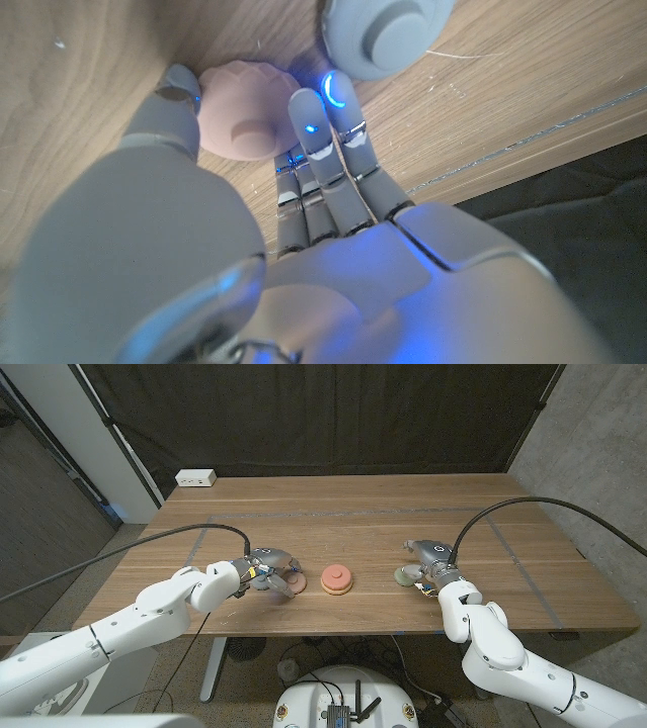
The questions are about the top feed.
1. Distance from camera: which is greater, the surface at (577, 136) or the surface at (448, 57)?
the surface at (577, 136)
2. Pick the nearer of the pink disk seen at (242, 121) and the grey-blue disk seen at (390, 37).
the grey-blue disk
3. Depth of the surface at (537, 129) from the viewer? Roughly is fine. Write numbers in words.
two hundred eighty-one millimetres
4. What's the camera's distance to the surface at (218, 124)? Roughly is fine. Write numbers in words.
one hundred twenty-three millimetres
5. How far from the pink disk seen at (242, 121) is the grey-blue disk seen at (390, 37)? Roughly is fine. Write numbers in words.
eighty millimetres
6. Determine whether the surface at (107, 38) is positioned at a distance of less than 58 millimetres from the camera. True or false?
false
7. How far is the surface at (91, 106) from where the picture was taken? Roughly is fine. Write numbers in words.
one hundred twenty-three millimetres
